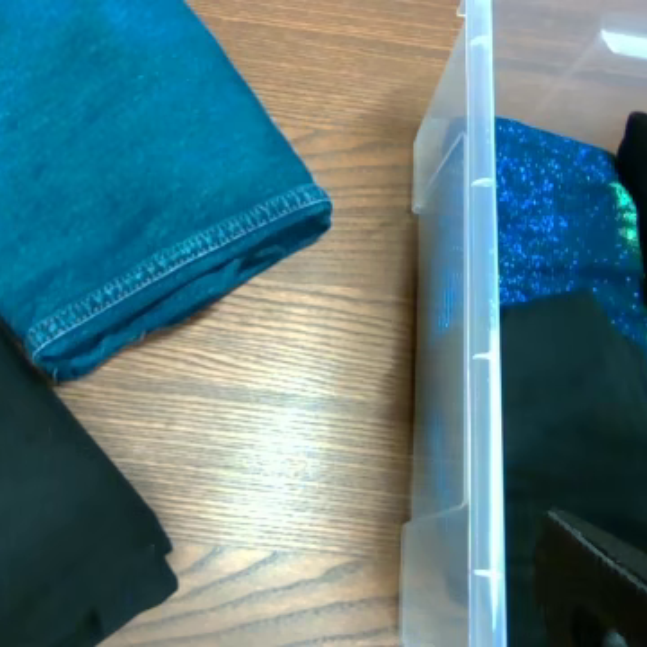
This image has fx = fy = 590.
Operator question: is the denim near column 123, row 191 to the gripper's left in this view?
Yes
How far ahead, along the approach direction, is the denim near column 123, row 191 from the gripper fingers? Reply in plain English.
Approximately 0.245m.
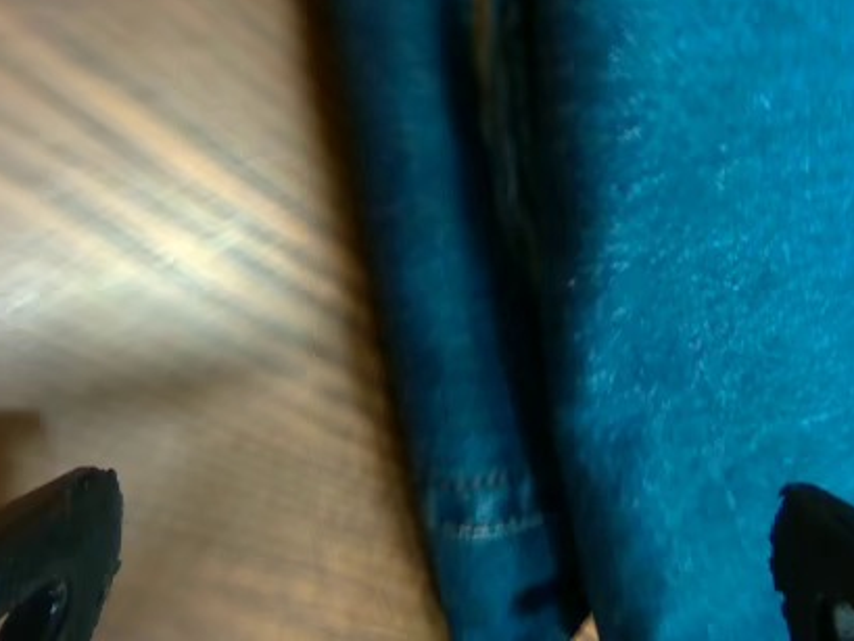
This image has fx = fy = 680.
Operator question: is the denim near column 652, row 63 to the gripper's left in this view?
No
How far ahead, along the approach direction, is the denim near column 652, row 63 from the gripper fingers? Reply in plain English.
Approximately 0.045m.
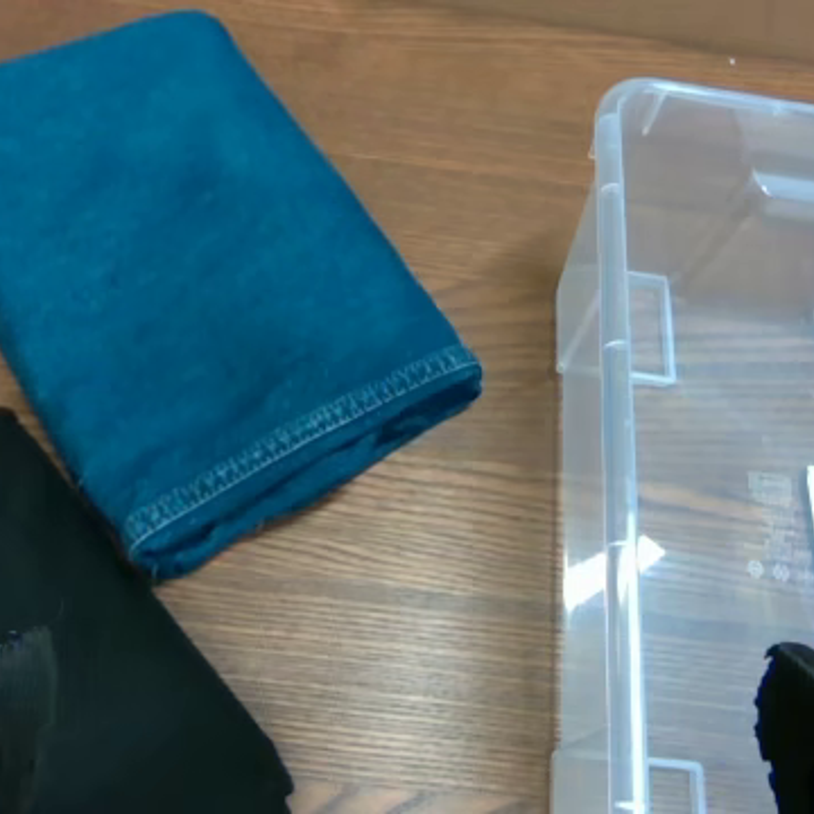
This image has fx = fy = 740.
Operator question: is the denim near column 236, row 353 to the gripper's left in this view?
Yes
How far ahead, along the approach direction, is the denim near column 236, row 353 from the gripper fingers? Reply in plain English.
Approximately 0.252m.
